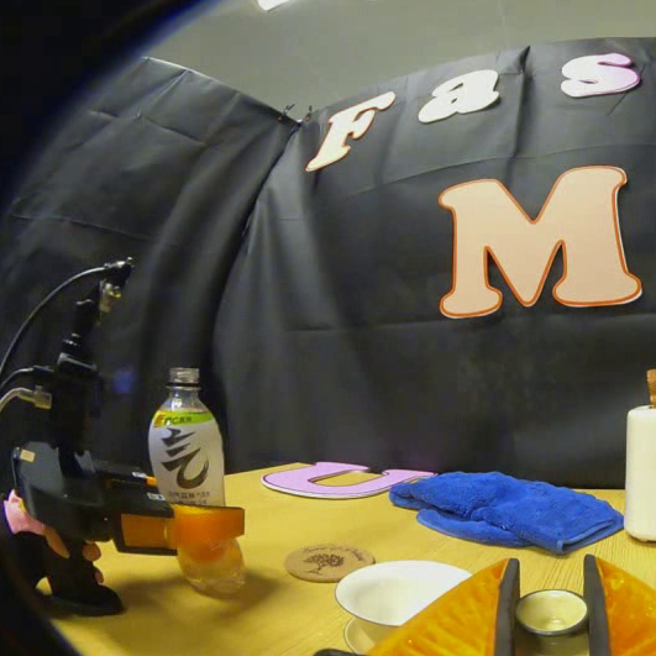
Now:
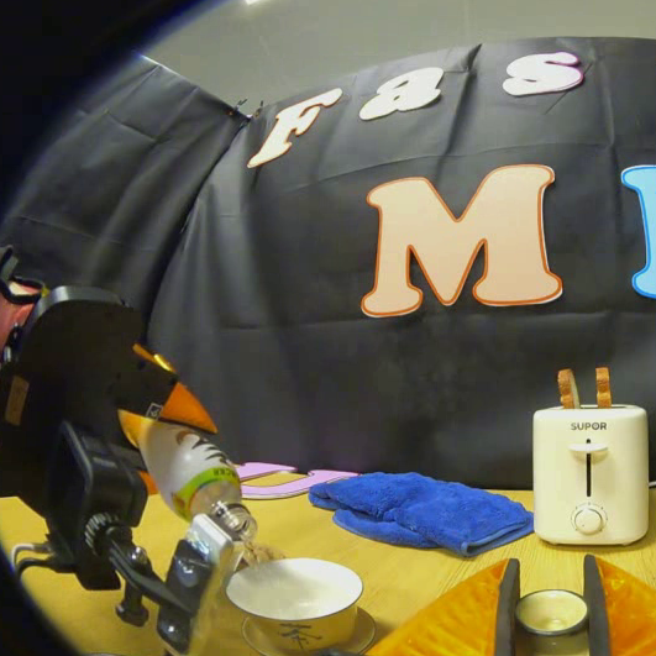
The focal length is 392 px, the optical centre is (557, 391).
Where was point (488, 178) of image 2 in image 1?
[561, 180]
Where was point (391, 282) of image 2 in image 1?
[469, 283]
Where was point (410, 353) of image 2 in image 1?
[490, 354]
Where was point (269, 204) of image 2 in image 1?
[335, 207]
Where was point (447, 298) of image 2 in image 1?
[527, 299]
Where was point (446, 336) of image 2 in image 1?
[527, 337]
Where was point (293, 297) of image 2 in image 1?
[366, 298]
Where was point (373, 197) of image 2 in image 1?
[446, 199]
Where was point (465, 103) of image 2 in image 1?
[525, 105]
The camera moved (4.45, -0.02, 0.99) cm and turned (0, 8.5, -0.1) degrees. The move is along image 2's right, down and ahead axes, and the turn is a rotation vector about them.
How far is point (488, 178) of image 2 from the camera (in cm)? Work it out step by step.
Same point in image 1: (561, 180)
Lens distortion: too large to triangulate
Depth ~ 70.4 cm
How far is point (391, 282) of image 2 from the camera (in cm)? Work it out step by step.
Same point in image 1: (469, 283)
Lens distortion: too large to triangulate
Depth ~ 72.3 cm
